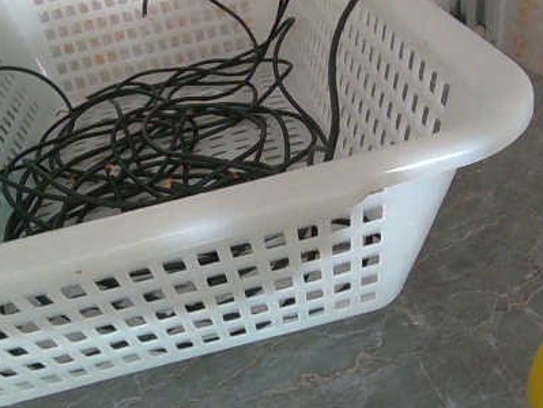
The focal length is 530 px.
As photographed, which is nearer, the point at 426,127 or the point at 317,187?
the point at 317,187

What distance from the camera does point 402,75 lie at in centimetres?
21.8

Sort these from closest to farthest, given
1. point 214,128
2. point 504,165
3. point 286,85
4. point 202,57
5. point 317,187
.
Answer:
point 317,187
point 504,165
point 214,128
point 286,85
point 202,57

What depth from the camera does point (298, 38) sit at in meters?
0.37

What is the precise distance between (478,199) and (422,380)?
109mm

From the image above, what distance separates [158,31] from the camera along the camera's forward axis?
418 millimetres

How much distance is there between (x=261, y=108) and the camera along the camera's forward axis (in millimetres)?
351

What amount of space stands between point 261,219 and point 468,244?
15.4 cm

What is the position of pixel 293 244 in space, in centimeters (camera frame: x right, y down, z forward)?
(0.7, 1.2, 16.2)

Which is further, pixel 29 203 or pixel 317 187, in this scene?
pixel 29 203

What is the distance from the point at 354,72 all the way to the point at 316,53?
0.07 m

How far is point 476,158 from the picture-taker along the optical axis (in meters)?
0.14

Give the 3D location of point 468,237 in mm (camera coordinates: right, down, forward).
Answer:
(93, 16, 255)

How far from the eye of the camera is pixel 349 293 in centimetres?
20.2

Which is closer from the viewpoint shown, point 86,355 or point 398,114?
point 86,355

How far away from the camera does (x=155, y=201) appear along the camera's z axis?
282 millimetres

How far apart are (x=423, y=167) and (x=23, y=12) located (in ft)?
1.23

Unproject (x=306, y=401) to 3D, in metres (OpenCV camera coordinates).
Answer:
(0.013, 0.074, 0.204)

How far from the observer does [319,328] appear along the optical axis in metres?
0.23

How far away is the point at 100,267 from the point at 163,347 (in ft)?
0.28

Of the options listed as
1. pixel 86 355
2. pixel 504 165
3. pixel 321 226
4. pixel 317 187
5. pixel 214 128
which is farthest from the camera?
pixel 214 128

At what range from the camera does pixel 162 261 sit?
134 mm
